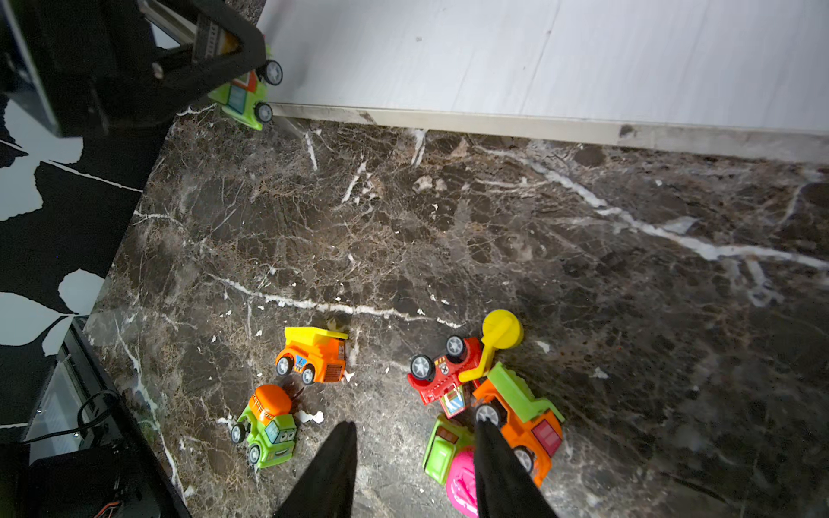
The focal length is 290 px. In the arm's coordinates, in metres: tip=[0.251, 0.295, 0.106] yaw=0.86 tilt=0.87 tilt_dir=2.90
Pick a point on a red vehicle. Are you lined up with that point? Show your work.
Red vehicle: pixel (442, 372)
Where the gripper would land if lowered straight down: (474, 403)
Error right in the image ≈ -0.016 m
Error up in the image ≈ 0.014 m
Image right, in the arm's axes = (cos(yaw), sin(yaw)) = (cos(0.86), sin(0.86)) = (0.652, 0.758)
Image up, in the arm's axes = (-sin(yaw), cos(yaw)) = (-0.758, 0.652)
Move = error right × image right + error up × image up = -0.016 × (0.652, 0.758) + 0.014 × (-0.758, 0.652) = (-0.021, -0.003) m
Target = tip + move = (0.251, 0.295) + (-0.021, -0.003) = (0.230, 0.292) m
Distance to move = √((-0.021)² + (-0.003)²) = 0.021 m
Lined up (within 0.02 m)? 0.021 ≥ 0.02, so no
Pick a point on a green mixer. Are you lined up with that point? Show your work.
Green mixer: pixel (266, 425)
Where the gripper would land if lowered straight down: (474, 403)
Error right in the image ≈ -0.158 m
Error up in the image ≈ -0.025 m
Image right, in the arm's axes = (cos(yaw), sin(yaw)) = (cos(0.86), sin(0.86)) = (0.652, 0.758)
Image up, in the arm's axes = (-sin(yaw), cos(yaw)) = (-0.758, 0.652)
Move = error right × image right + error up × image up = -0.158 × (0.652, 0.758) + (-0.025) × (-0.758, 0.652) = (-0.084, -0.136) m
Target = tip + move = (0.251, 0.295) + (-0.084, -0.136) = (0.167, 0.159) m
Distance to move = √((-0.084)² + (-0.136)²) = 0.160 m
Lined up (within 0.02 m)? 0.160 ≥ 0.02, so no
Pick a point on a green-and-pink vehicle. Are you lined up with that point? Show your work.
Green-and-pink vehicle: pixel (444, 453)
Where the gripper would land if lowered straight down: (474, 403)
Error right in the image ≈ -0.016 m
Error up in the image ≈ -0.023 m
Image right, in the arm's axes = (cos(yaw), sin(yaw)) = (cos(0.86), sin(0.86)) = (0.652, 0.758)
Image up, in the arm's axes = (-sin(yaw), cos(yaw)) = (-0.758, 0.652)
Move = error right × image right + error up × image up = -0.016 × (0.652, 0.758) + (-0.023) × (-0.758, 0.652) = (0.007, -0.027) m
Target = tip + move = (0.251, 0.295) + (0.007, -0.027) = (0.258, 0.268) m
Distance to move = √(0.007² + (-0.027)²) = 0.028 m
Lined up (within 0.02 m)? 0.028 ≥ 0.02, so no
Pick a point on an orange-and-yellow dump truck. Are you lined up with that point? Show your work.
Orange-and-yellow dump truck: pixel (314, 355)
Where the gripper would land if lowered straight down: (474, 403)
Error right in the image ≈ -0.113 m
Error up in the image ≈ 0.023 m
Image right, in the arm's axes = (cos(yaw), sin(yaw)) = (cos(0.86), sin(0.86)) = (0.652, 0.758)
Image up, in the arm's axes = (-sin(yaw), cos(yaw)) = (-0.758, 0.652)
Move = error right × image right + error up × image up = -0.113 × (0.652, 0.758) + 0.023 × (-0.758, 0.652) = (-0.091, -0.071) m
Target = tip + move = (0.251, 0.295) + (-0.091, -0.071) = (0.160, 0.224) m
Distance to move = √((-0.091)² + (-0.071)²) = 0.115 m
Lined up (within 0.02 m)? 0.115 ≥ 0.02, so no
